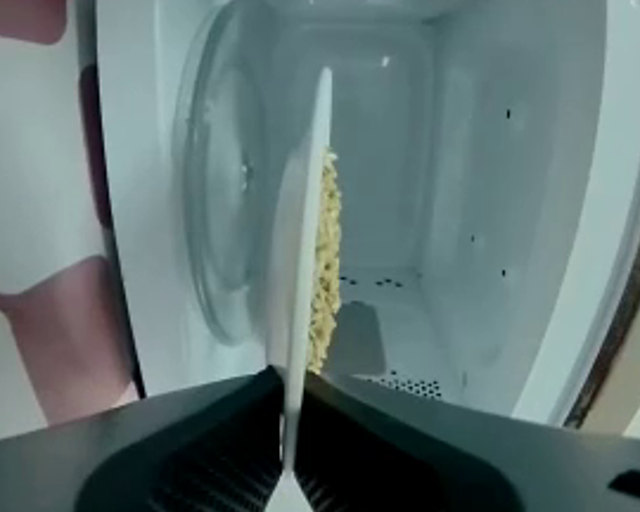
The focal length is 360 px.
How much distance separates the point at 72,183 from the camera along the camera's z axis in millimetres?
128

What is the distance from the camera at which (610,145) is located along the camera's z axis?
0.120m

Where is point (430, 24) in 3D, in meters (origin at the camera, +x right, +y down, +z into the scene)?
(0.115, -0.224, 0.303)

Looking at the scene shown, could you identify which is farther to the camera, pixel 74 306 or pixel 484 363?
pixel 484 363

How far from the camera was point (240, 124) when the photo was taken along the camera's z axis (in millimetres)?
227

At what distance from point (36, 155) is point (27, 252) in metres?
0.037

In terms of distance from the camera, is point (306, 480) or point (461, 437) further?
point (306, 480)

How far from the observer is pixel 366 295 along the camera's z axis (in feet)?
1.224

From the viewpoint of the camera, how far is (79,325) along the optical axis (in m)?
0.142

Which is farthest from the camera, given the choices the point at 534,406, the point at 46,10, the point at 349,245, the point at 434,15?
the point at 349,245

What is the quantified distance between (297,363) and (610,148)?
14.4 cm

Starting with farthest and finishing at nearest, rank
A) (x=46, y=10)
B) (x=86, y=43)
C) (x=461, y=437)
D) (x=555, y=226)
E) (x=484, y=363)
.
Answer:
(x=484, y=363) → (x=555, y=226) → (x=86, y=43) → (x=46, y=10) → (x=461, y=437)

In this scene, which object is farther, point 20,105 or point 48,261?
point 48,261

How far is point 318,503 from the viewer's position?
100mm

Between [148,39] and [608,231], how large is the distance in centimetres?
20.7

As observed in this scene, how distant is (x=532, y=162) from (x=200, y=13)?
0.625ft

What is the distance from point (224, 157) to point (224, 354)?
12.7 cm

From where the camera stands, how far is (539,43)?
15.1 centimetres

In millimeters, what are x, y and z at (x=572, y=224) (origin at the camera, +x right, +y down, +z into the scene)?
(110, -10, 141)

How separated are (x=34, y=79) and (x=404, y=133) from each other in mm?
331

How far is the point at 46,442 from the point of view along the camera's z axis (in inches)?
2.34

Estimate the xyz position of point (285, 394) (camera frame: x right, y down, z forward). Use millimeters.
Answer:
(-9, 40, 102)

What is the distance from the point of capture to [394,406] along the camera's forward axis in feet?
0.283
